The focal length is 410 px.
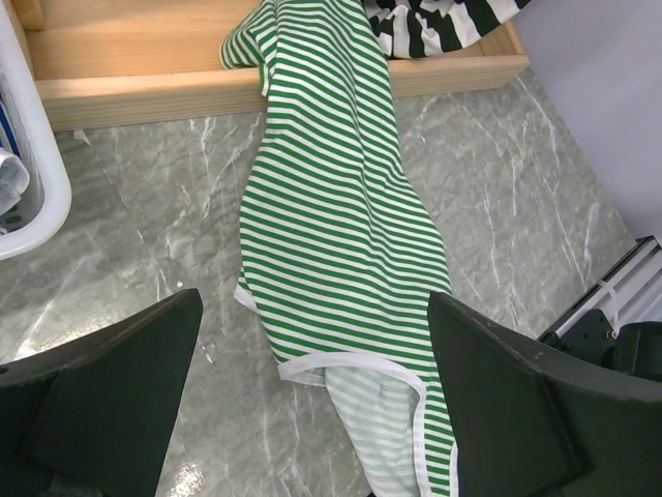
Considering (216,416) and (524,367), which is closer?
(524,367)

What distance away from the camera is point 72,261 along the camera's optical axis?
33.2 centimetres

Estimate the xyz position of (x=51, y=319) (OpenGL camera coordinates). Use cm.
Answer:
(-22.1, -5.4, -31.7)

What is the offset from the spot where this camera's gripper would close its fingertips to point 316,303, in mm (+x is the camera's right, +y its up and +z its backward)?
(-6, -29, -208)

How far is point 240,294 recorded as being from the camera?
361 mm

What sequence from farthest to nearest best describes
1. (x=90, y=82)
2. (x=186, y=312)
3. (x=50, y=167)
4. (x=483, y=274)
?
(x=483, y=274) → (x=90, y=82) → (x=50, y=167) → (x=186, y=312)

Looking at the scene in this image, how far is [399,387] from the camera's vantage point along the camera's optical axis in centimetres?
38.6

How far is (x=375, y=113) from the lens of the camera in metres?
0.415

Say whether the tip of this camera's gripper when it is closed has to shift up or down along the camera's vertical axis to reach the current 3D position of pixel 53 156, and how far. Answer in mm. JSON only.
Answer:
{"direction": "up", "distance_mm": 76}

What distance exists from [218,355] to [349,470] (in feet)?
0.528

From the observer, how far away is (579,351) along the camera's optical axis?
0.463 meters

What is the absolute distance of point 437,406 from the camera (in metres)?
0.409

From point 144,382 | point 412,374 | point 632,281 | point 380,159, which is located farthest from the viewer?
point 632,281

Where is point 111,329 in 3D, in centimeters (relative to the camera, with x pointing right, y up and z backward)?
(-5.6, -2.0, -10.2)

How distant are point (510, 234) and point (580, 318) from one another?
5.53 inches

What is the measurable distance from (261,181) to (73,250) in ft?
0.544

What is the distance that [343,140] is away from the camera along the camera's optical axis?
0.382 meters

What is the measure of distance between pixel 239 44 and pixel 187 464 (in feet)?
1.235

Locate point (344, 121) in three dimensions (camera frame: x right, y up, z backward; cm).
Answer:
(1.4, 12.2, -38.1)

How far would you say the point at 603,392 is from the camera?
0.182 ft

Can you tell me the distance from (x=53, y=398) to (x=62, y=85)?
327mm

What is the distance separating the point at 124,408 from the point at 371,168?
1.169ft

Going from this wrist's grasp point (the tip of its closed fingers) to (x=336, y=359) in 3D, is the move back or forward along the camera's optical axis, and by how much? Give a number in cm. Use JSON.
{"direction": "forward", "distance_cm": 20.0}

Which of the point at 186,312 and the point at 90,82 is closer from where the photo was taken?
the point at 186,312

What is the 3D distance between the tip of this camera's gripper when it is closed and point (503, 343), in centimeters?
7.3

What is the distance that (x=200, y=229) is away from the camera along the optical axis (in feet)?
1.232
